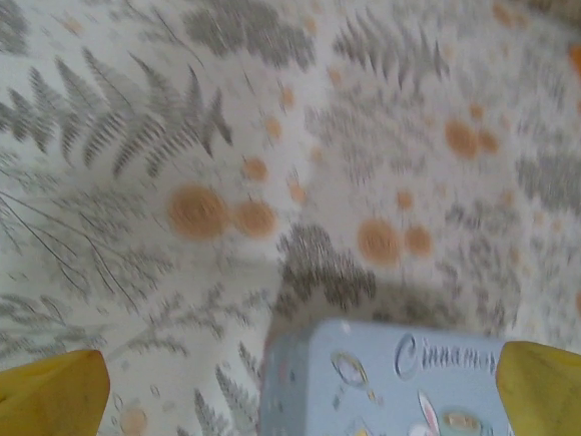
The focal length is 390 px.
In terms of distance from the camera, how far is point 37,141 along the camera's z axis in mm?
241

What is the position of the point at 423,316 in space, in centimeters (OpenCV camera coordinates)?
(10.7, 7.9, 31.1)

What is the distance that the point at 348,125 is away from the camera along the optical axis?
35.0cm

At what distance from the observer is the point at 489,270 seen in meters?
0.359

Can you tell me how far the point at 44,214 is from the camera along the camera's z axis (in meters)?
0.229

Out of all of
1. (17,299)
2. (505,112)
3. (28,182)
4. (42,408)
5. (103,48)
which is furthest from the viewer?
(505,112)

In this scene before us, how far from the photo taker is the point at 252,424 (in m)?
0.233

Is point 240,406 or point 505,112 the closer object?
point 240,406

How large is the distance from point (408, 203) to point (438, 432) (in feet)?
0.641

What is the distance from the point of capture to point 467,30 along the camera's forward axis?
1.605ft

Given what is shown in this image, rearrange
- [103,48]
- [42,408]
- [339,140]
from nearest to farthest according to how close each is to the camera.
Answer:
[42,408] < [103,48] < [339,140]

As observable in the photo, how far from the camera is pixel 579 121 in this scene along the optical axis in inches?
20.72

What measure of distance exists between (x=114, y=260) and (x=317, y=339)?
0.132 meters

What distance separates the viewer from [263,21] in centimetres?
35.3

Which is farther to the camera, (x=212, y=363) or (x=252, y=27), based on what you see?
(x=252, y=27)

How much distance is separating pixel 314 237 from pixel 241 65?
0.156 metres

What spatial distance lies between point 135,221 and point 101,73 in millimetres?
111

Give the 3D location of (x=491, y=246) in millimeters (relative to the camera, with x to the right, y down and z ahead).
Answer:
(193, 27, 371)

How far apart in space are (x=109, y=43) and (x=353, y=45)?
226mm

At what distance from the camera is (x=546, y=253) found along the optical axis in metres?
0.401

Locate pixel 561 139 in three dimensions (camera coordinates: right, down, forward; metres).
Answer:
(0.346, -0.100, 0.491)

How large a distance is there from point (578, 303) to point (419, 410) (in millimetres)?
304
